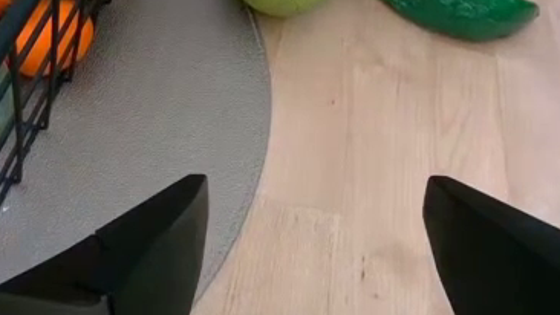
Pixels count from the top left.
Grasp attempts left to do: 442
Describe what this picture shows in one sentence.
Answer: Two black gripper fingers reach over a light wooden surface and a grey mat with a curved edge, with part of a black wire basket holding something orange at the upper left and two green objects at the top edge.
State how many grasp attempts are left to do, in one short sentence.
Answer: There are 442 grasp attempts left to do.
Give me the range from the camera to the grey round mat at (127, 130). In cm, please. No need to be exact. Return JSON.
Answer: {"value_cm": 25}
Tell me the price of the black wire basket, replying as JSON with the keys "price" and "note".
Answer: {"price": null, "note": "The price of the basket can't be told from the photo."}
